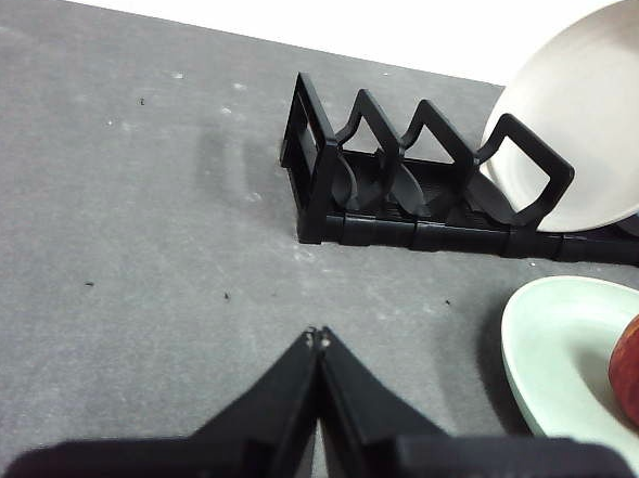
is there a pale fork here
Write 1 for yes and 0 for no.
0
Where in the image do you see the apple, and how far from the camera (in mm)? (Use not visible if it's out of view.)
[637, 365], 264 millimetres
